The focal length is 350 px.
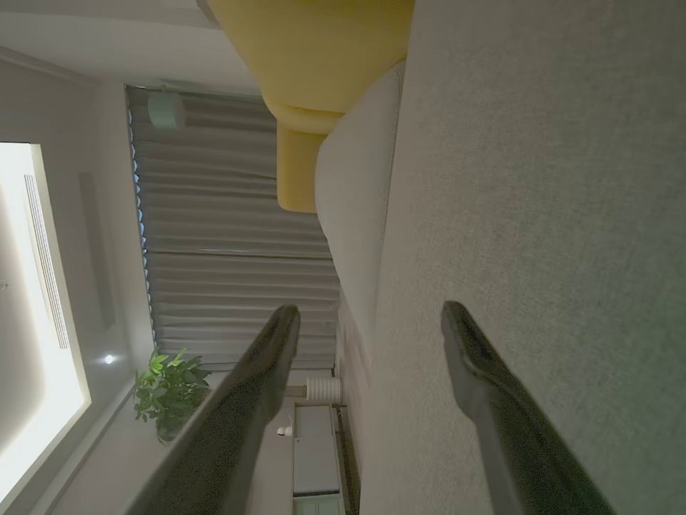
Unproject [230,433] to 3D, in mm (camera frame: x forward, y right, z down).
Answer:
(66, -22, 34)

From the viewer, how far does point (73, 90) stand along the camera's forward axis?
317.4cm

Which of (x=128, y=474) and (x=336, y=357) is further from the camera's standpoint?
(x=336, y=357)

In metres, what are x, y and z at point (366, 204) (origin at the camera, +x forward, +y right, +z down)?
(0.671, 0.046, -0.098)

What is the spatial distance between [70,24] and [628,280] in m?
2.39

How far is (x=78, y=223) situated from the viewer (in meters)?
3.23

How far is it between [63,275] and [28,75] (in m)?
1.47

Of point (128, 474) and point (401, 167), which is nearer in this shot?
point (401, 167)

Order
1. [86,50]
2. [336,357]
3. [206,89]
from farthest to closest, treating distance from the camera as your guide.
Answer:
[336,357], [206,89], [86,50]

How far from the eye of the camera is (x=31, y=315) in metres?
2.67

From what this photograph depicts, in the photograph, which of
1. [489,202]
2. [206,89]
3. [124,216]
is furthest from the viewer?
[124,216]

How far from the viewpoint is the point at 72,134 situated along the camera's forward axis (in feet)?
10.36

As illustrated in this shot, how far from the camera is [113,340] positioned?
12.326ft

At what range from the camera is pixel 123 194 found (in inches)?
142.88

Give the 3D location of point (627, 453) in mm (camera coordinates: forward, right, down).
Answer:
(103, 94, 65)

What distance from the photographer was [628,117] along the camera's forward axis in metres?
0.11

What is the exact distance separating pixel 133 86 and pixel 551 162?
4218 mm

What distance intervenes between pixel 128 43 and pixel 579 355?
8.373ft

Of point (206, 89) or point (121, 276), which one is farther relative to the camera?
point (121, 276)

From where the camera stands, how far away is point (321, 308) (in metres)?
4.21

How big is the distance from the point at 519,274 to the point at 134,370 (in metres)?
4.82

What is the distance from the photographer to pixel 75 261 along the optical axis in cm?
317.1

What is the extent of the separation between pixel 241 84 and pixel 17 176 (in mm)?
1722
